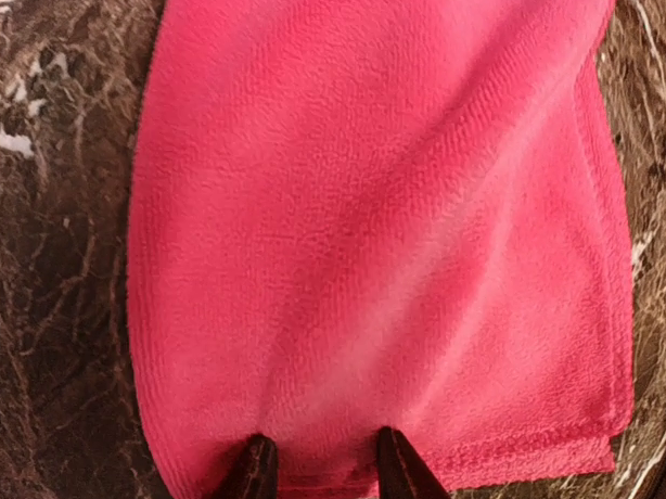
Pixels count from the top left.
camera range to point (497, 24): 8.8 cm
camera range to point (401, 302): 8.7 cm
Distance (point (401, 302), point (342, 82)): 5.7 cm
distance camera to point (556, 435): 8.4 cm
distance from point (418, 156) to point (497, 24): 5.1 cm
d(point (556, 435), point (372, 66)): 11.4 cm
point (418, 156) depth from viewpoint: 8.7 cm
